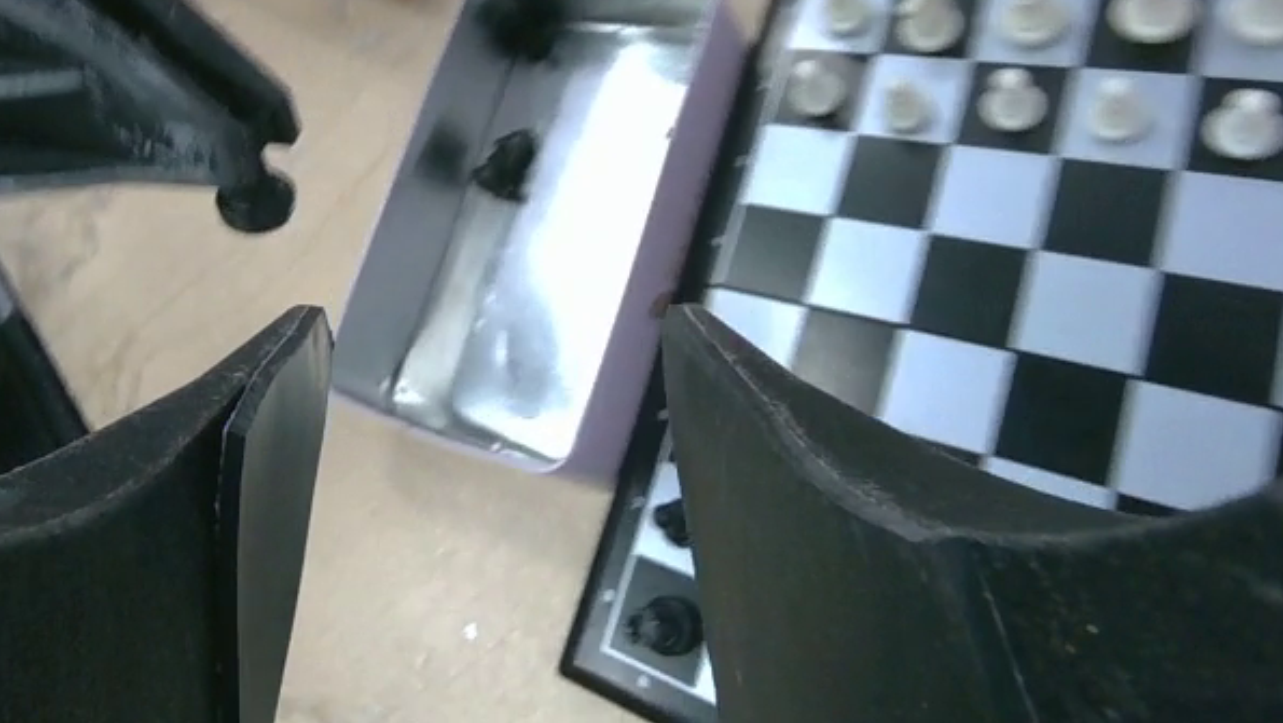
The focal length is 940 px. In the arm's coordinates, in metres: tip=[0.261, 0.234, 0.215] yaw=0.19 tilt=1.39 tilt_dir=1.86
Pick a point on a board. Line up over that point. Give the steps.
Board: pixel (1100, 307)
Where the gripper would land: (800, 508)
Offset right in the image: about 0.097 m
Offset up in the image: about 0.047 m
Image right, in the arm's axes = (cos(yaw), sin(yaw)) = (cos(0.19), sin(0.19)) = (0.982, 0.189)
Image up, in the arm's axes = (-sin(yaw), cos(yaw)) = (-0.189, 0.982)
Move = offset right * image right + offset up * image up = 0.097 * (0.982, 0.189) + 0.047 * (-0.189, 0.982) = (0.086, 0.064) m
Goal = tip + move = (0.261, 0.234) + (0.086, 0.064) = (0.347, 0.298) m
Length of the move = sqrt(0.086^2 + 0.064^2) = 0.107 m
Lined up to begin with (within 0.02 m)? 0.107 >= 0.02, so no
